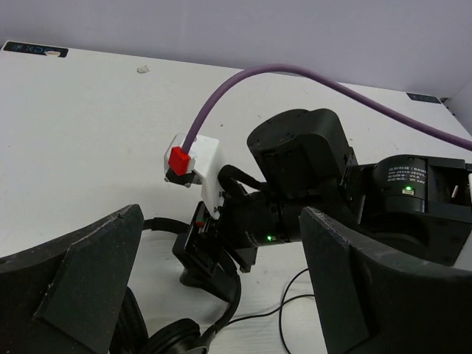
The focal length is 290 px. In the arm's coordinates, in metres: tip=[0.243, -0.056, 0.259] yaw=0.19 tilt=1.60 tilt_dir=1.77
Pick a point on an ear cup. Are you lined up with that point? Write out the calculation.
Ear cup: at (173, 341)
Where the gripper would land if lowered vertically: (180, 319)
Error right in the image: about -0.004 m
Error up in the image: about -0.021 m
Image right, in the arm's axes = (cos(yaw), sin(yaw)) = (cos(0.19), sin(0.19)) = (0.982, 0.189)
Image up, in the arm's axes = (-sin(yaw), cos(yaw)) = (-0.189, 0.982)
Move = error right * image right + error up * image up = -0.004 * (0.982, 0.189) + (-0.021) * (-0.189, 0.982) = (0.000, -0.021) m
New position = tip + move = (0.243, -0.056) + (0.000, -0.021) = (0.243, -0.077) m
Distance to move = sqrt(0.000^2 + (-0.021)^2) = 0.021 m
Lined up (within 0.02 m)? 0.021 >= 0.02, so no
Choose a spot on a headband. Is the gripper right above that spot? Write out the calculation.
Headband: at (234, 302)
Where the gripper would land if lowered vertically: (180, 319)
Error right in the image: about 0.061 m
Error up in the image: about 0.027 m
Image right, in the arm's axes = (cos(yaw), sin(yaw)) = (cos(0.19), sin(0.19)) = (0.982, 0.189)
Image up, in the arm's axes = (-sin(yaw), cos(yaw)) = (-0.189, 0.982)
Move = error right * image right + error up * image up = 0.061 * (0.982, 0.189) + 0.027 * (-0.189, 0.982) = (0.055, 0.038) m
New position = tip + move = (0.243, -0.056) + (0.055, 0.038) = (0.298, -0.018) m
Distance to move = sqrt(0.055^2 + 0.038^2) = 0.067 m
Lined up (within 0.02 m)? 0.067 >= 0.02, so no
